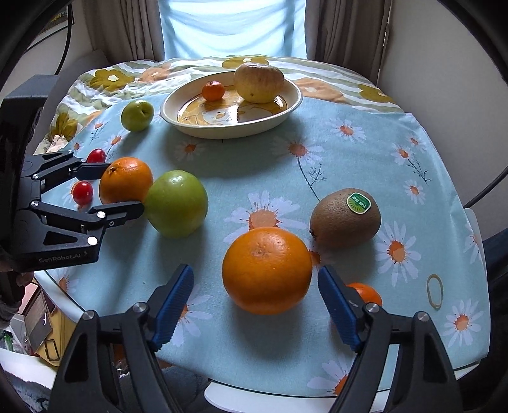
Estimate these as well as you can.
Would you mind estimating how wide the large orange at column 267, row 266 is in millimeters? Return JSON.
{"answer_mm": 53}
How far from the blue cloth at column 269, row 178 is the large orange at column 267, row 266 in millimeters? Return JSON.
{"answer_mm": 113}
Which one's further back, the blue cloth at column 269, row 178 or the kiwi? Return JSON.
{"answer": "blue cloth"}
